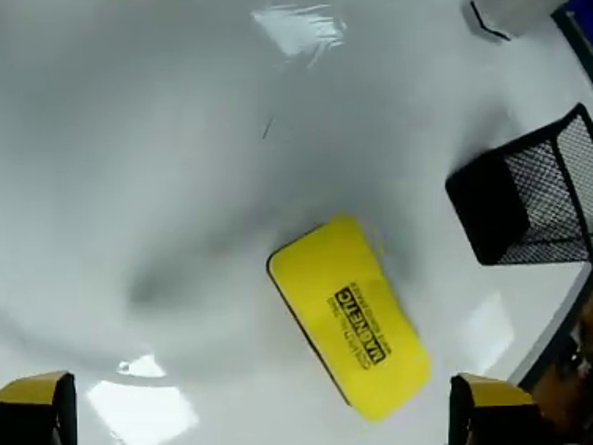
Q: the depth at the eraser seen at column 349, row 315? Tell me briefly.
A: Estimated at 160 mm.
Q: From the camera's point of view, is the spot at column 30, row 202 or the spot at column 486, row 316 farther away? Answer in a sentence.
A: The spot at column 486, row 316 is further away.
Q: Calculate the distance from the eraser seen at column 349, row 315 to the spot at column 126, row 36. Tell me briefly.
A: Roughly 224 mm.
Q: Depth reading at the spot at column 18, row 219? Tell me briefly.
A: Roughly 148 mm from the viewpoint.
